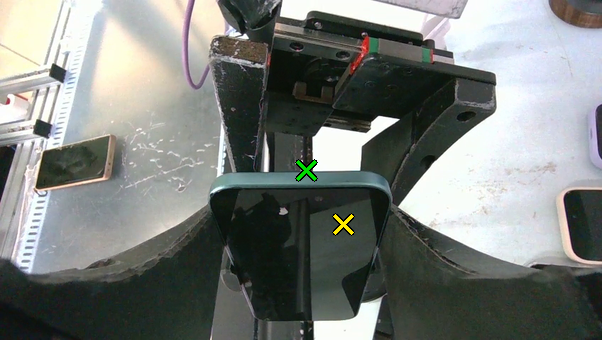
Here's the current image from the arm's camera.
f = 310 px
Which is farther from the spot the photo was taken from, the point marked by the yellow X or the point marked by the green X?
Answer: The point marked by the green X.
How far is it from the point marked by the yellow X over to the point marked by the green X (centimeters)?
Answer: 28.9cm.
